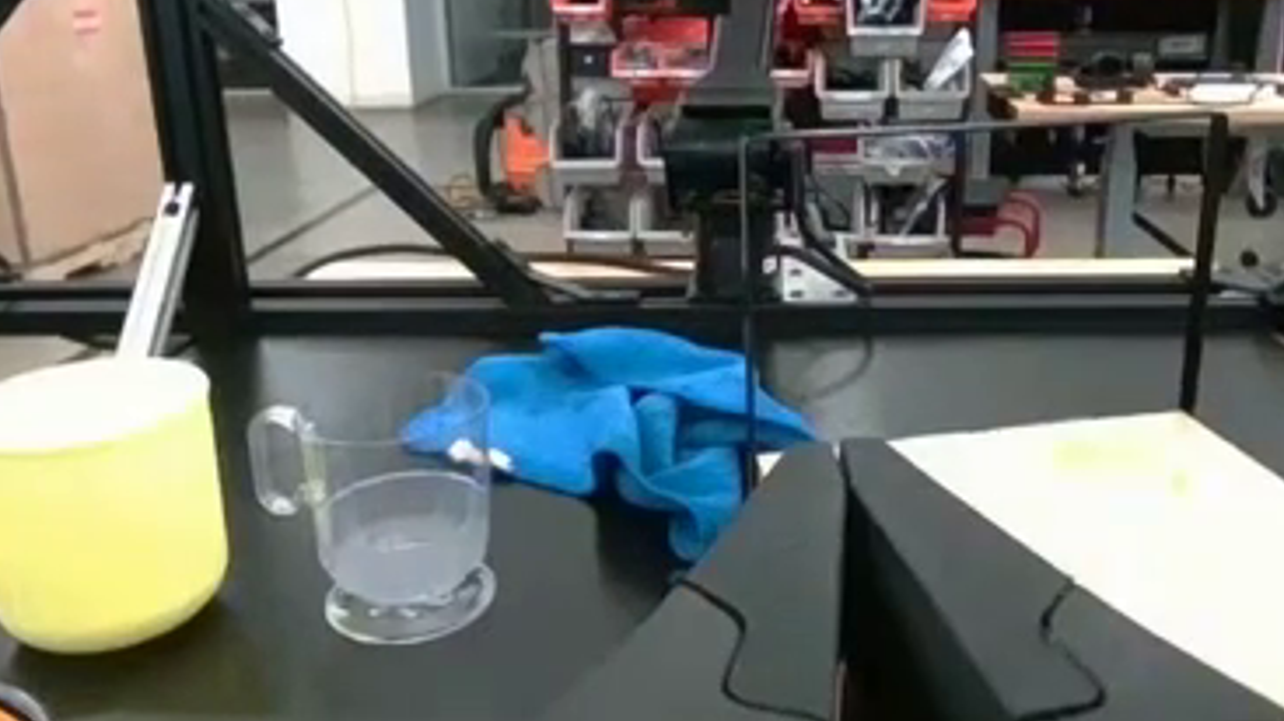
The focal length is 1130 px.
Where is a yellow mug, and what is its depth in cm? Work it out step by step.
Position in the image: (82, 456)
Opposite edges: (21, 376), (54, 650)
Size in pixels = √((54 − 21)² + (650 − 376)²) = 276 px
Physical size ≈ 10.4 cm
Depth = focal length × physical size ÷ size in pixels = 1130 × 10.4 ÷ 276 = 42.6 cm
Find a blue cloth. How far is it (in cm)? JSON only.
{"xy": [621, 404], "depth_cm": 57.8}
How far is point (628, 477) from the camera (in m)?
0.514
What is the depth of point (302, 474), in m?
0.438
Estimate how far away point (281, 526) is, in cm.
51.8
